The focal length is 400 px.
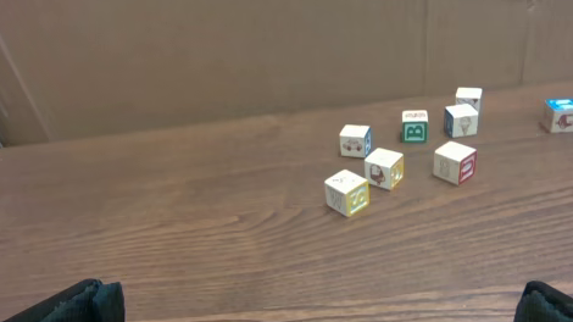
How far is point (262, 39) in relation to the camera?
1.923ft

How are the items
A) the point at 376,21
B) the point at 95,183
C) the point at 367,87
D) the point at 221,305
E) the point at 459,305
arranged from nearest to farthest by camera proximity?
the point at 459,305, the point at 221,305, the point at 95,183, the point at 376,21, the point at 367,87

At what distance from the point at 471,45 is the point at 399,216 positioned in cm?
33.3

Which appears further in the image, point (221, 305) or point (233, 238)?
point (233, 238)

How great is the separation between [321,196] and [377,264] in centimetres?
11.1

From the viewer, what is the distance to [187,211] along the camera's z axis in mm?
431

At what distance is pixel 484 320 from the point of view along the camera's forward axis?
261 millimetres

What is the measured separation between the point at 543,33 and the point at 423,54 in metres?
0.169

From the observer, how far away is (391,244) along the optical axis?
0.338 metres

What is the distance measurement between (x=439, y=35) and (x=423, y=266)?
376 millimetres

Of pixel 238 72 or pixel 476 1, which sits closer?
pixel 476 1

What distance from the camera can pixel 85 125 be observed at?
692mm

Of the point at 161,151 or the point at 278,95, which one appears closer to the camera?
the point at 161,151

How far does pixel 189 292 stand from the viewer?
0.328m

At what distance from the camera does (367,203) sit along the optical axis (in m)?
0.386

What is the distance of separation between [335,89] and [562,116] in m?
0.303

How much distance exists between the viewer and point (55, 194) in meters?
0.510

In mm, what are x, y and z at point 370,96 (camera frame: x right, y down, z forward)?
(130, -100, 613)

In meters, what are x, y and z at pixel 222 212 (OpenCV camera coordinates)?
(-0.067, 0.054, 0.418)

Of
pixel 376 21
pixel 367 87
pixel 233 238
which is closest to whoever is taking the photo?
pixel 233 238

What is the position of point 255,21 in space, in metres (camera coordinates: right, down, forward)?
(-0.044, -0.201, 0.574)

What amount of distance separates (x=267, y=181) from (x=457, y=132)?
9.35 inches

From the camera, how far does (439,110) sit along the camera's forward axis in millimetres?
550
